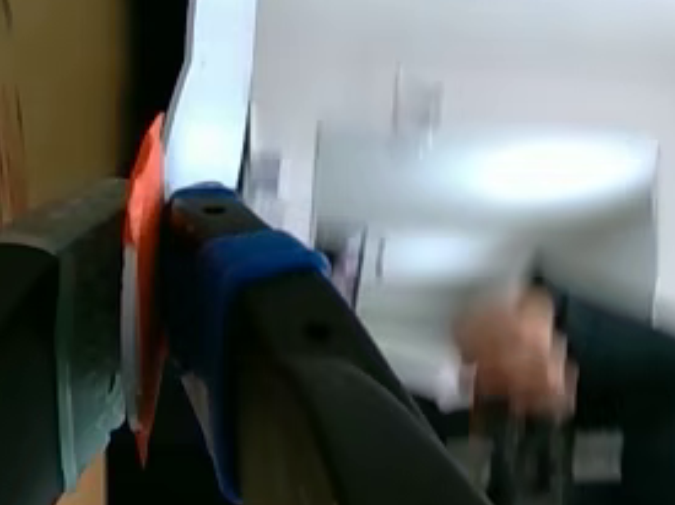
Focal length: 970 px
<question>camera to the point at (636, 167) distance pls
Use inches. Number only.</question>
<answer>98.5</answer>
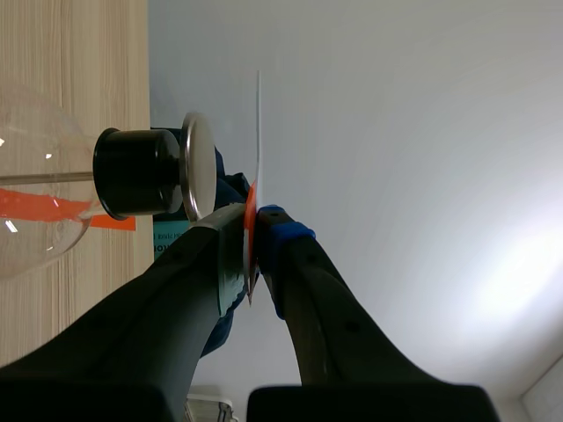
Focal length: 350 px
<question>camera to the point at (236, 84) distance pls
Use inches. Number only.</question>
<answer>34.3</answer>
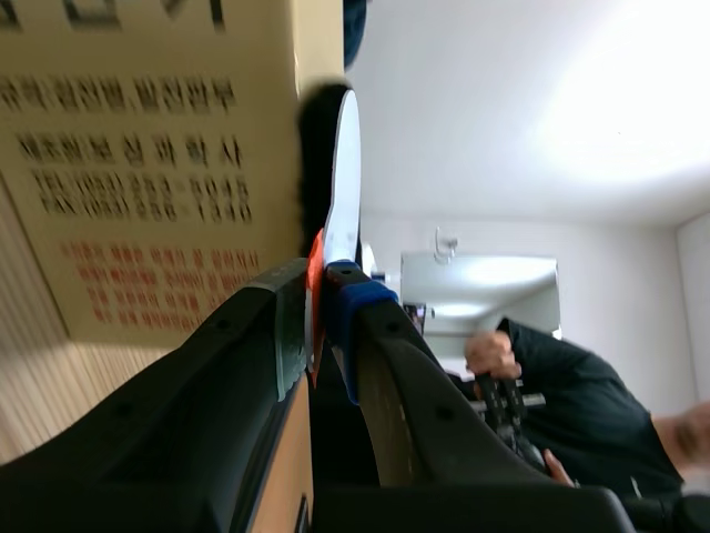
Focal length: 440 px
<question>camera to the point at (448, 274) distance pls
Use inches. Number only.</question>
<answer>104.2</answer>
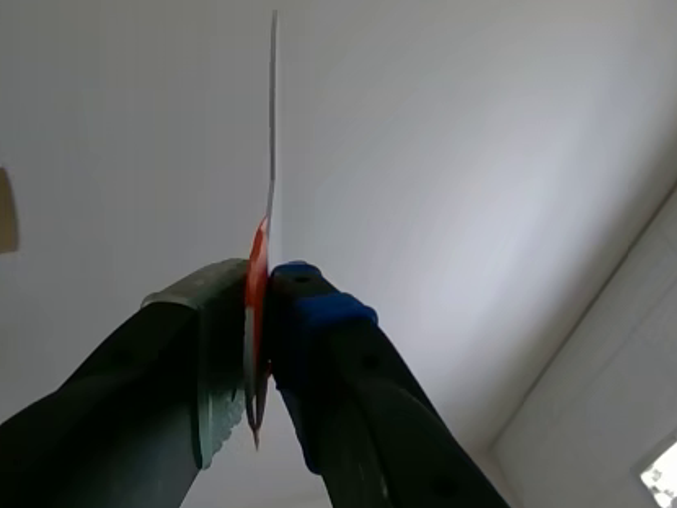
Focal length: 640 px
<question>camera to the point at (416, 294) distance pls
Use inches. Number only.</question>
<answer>64.9</answer>
